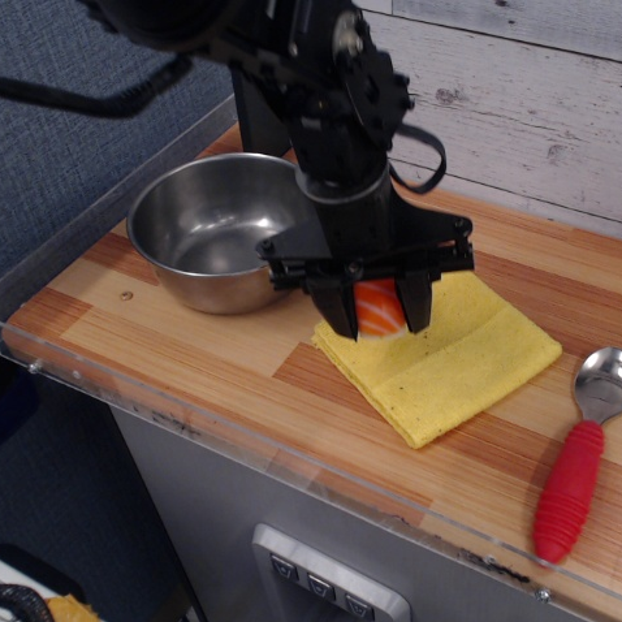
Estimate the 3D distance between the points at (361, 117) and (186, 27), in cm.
9.7
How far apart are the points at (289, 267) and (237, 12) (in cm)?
17.7
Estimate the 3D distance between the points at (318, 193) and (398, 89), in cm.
5.4
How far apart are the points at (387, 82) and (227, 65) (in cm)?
6.8
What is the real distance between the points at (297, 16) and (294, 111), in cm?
6.5
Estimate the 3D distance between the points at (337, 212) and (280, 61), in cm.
10.6
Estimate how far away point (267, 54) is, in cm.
24.4
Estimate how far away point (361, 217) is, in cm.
34.9
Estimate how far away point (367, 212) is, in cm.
34.6
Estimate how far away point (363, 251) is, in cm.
36.7
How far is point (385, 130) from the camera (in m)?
0.319
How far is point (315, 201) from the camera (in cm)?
33.3
